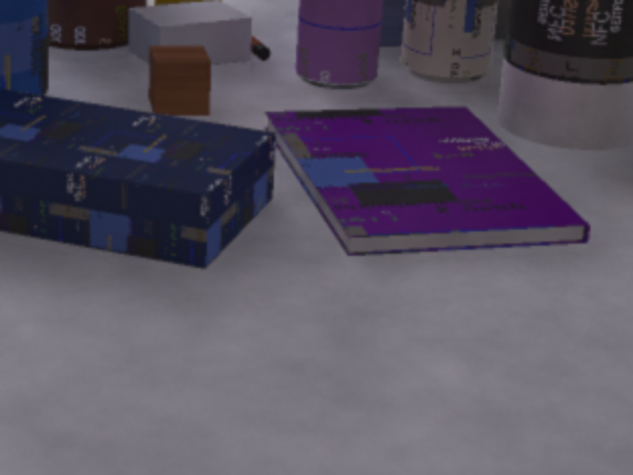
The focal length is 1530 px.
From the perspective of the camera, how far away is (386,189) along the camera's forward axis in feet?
2.560

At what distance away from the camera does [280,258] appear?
720mm

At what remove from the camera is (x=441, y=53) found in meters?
0.975

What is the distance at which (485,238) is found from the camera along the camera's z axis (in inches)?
29.30

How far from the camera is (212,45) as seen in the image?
3.246 ft

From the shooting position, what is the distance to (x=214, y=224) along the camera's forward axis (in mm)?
703

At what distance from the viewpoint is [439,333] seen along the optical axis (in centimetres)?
65.7

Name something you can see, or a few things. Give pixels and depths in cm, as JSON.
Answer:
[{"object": "box", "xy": [74, 173], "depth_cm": 70.6}, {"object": "block", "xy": [191, 29], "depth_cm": 97.7}]
